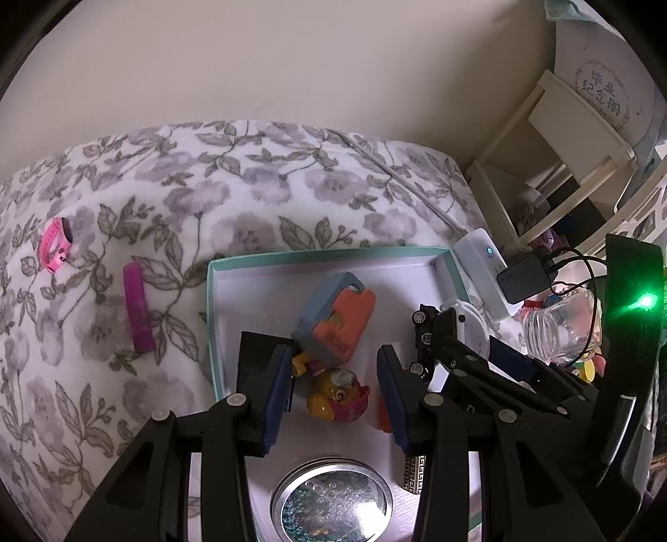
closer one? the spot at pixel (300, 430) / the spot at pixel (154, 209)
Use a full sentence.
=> Of the spot at pixel (300, 430) and the spot at pixel (154, 209), the lower depth value goes to the spot at pixel (300, 430).
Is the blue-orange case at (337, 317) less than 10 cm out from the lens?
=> no
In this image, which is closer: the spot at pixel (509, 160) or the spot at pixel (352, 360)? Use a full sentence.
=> Comparing the spot at pixel (509, 160) with the spot at pixel (352, 360), the nearer to the camera is the spot at pixel (352, 360).
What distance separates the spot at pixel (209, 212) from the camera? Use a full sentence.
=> The distance between the lens and the spot at pixel (209, 212) is 22.5 cm.
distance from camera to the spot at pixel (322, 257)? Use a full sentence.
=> The image puts the spot at pixel (322, 257) at a depth of 21.4 cm.
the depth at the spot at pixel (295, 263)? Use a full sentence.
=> As far as I can tell, the spot at pixel (295, 263) is 21.0 cm from the camera.
